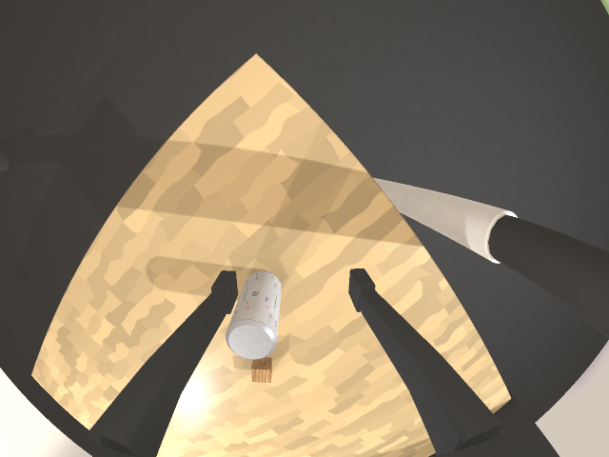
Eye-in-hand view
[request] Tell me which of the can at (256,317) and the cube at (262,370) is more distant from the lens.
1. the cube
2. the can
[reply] 1. the cube
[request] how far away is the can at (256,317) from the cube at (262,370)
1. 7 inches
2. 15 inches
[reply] 1. 7 inches
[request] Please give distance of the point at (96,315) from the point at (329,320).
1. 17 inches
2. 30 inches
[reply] 1. 17 inches
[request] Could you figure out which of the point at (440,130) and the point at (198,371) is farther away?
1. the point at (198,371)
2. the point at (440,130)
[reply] 2. the point at (440,130)
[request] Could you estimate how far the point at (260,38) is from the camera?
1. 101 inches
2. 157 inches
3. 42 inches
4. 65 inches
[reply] 3. 42 inches
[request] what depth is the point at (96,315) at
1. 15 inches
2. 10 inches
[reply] 1. 15 inches
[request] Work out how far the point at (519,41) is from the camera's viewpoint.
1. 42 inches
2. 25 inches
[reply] 1. 42 inches
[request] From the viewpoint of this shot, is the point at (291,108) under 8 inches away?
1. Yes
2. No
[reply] 2. No
